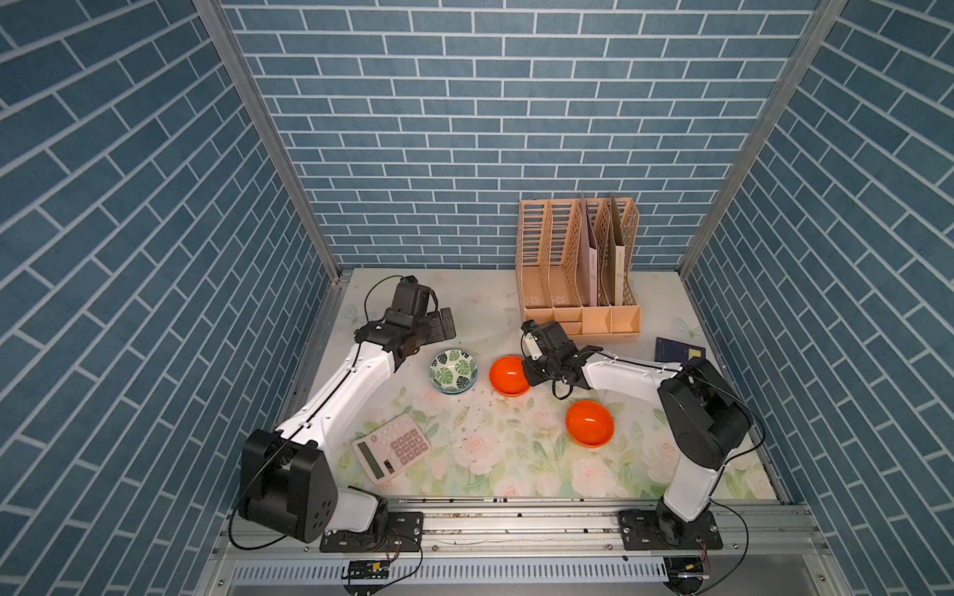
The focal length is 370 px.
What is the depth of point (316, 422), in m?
0.45
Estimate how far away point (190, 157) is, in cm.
67.3
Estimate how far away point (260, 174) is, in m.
0.88
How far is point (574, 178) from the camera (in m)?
1.01
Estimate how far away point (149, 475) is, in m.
0.59
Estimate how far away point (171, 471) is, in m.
0.63
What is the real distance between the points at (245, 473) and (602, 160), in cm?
97.3
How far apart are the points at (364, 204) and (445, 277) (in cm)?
33.4
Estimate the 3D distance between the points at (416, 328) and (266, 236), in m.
0.53
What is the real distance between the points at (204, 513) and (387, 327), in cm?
53.9
